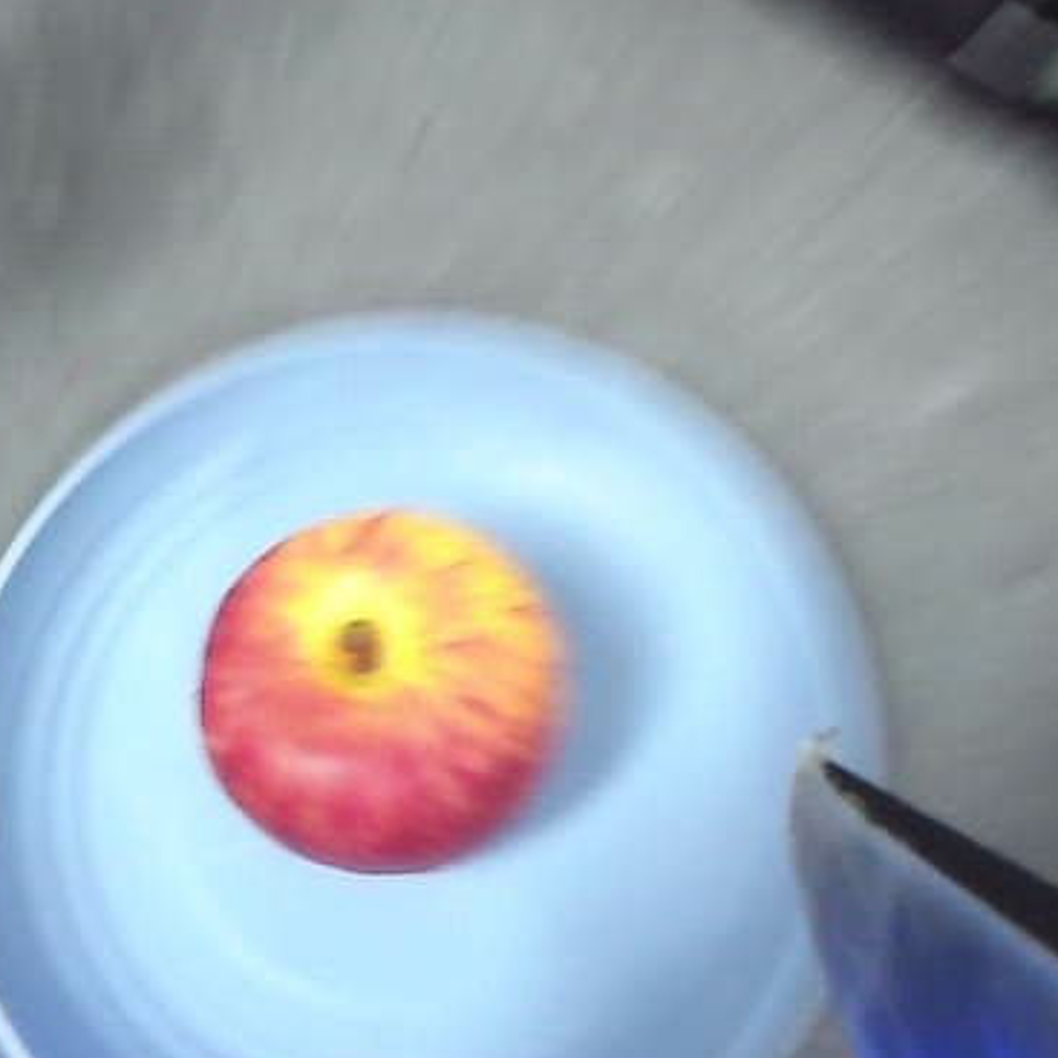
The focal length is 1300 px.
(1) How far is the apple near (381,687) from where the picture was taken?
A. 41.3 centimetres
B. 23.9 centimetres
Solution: B
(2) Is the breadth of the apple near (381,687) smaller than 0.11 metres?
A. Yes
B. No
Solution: A
